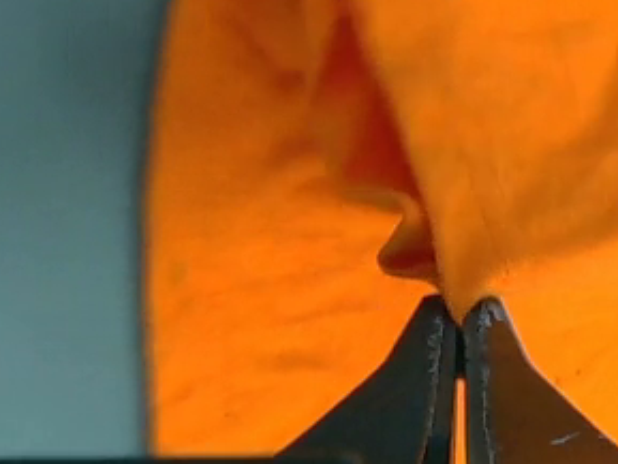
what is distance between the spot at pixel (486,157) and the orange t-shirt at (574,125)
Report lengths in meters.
They're about 0.038 m apart.

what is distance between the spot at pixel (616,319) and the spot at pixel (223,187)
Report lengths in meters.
They're about 0.173 m apart.

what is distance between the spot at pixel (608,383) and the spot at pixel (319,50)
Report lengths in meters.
They're about 0.191 m apart.

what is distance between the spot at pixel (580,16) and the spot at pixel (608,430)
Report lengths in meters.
They're about 0.169 m apart.

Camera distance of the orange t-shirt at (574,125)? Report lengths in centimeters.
I'd say 24.2 cm.

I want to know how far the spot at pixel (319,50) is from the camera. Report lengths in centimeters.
19.4 cm, roughly.

